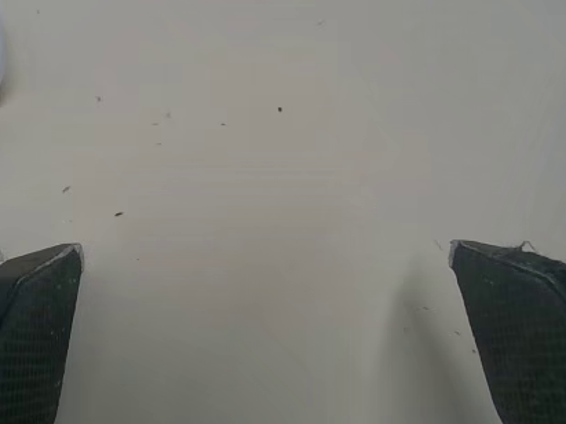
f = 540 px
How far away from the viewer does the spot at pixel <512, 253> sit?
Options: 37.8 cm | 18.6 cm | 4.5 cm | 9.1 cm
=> 9.1 cm
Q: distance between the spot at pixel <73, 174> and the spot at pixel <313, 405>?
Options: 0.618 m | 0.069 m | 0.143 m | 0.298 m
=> 0.069 m
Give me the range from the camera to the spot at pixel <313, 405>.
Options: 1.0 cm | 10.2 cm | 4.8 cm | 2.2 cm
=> 10.2 cm
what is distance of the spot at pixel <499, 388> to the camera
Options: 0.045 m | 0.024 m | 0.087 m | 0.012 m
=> 0.087 m
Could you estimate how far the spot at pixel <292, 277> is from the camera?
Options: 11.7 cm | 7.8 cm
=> 11.7 cm
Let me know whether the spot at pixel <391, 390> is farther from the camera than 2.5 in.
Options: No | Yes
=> Yes
